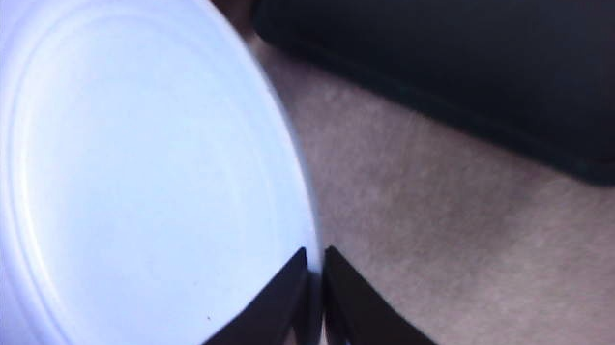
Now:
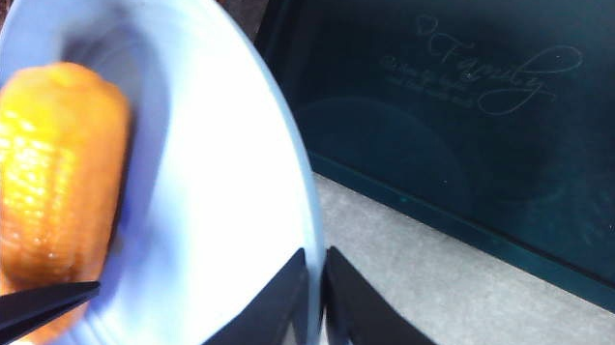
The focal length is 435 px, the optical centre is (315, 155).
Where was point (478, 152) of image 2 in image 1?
[464, 51]
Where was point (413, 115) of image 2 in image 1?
[412, 21]
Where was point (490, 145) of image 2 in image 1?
[475, 45]
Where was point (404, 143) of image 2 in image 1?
[402, 44]
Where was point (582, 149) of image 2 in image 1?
[548, 47]
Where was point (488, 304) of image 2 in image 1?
[464, 176]
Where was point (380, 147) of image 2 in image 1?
[381, 48]
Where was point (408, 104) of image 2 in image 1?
[408, 12]
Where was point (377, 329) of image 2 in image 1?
on the gripper
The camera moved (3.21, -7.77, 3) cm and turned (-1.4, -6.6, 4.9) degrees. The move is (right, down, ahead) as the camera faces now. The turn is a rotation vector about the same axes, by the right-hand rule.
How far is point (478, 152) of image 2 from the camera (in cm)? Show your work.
Match in image 1: (464, 51)
Lens distortion: small
Without the rotation = (464, 51) rotated by (1.4, 6.6, -4.9) degrees = (513, 19)
Disparity in y = 19 - 152 = -133 px
Pixels from centre = 19 - 155 = -136 px
Depth = (focal length * move down - pixels from centre * move ahead) / disparity = (435 * (-7.77) - (-136) * 3) / (-133) = (-3379.95 - (-408)) / (-133) = -2971.95 / (-133) = 22.3 cm
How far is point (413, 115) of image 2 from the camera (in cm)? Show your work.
Match in image 1: (412, 21)
Lens distortion: small
Without the rotation = (412, 21) rotated by (1.4, 6.6, -4.9) degrees = (454, -6)
Disparity in y = -6 - 115 = -121 px
Pixels from centre = -6 - 155 = -161 px
Depth = (focal length * move down - pixels from centre * move ahead) / disparity = (435 * (-7.77) - (-161) * 3) / (-121) = (-3379.95 - (-483)) / (-121) = -2896.95 / (-121) = 23.9 cm
